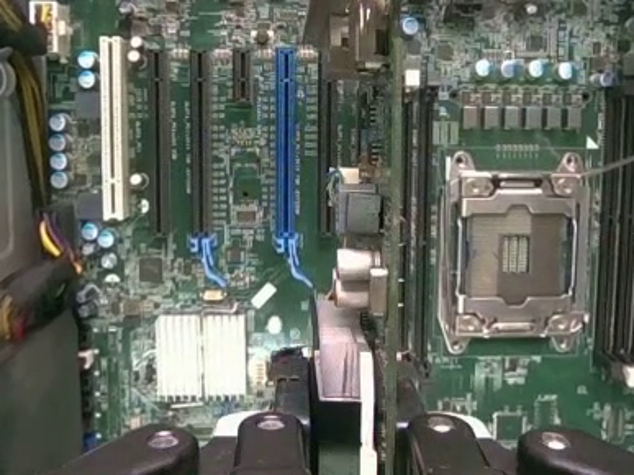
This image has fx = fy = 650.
Point (x=490, y=66) is less than 20 cm from camera, true? Reply YES or NO.
NO
At what distance from the camera does point (x=533, y=190) appear? Round it.
Depth: 32 cm.
Need depth of point (x=551, y=454) from the camera. Round it.
Maybe 10 cm.
